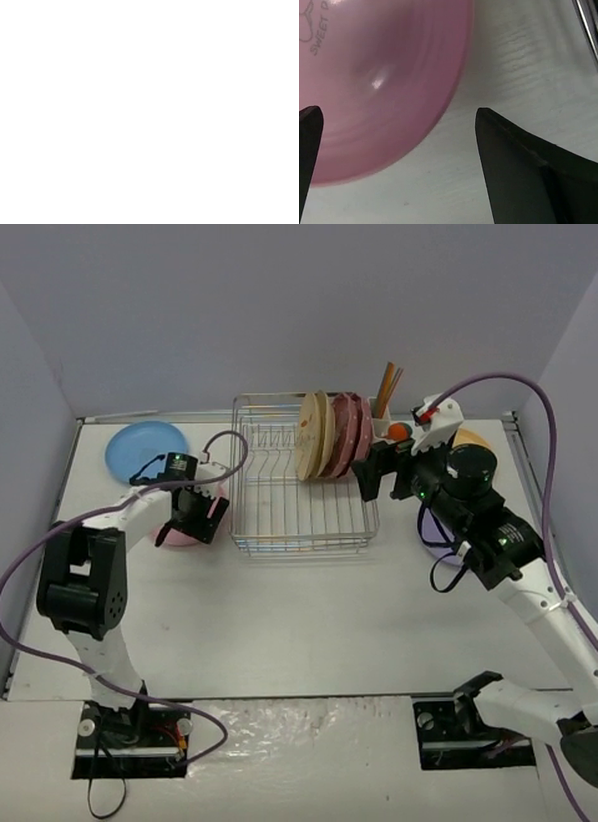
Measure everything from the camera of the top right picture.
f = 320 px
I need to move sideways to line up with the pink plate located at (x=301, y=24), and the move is 6 centimeters to the left.
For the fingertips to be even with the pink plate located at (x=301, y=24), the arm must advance 5 centimeters.
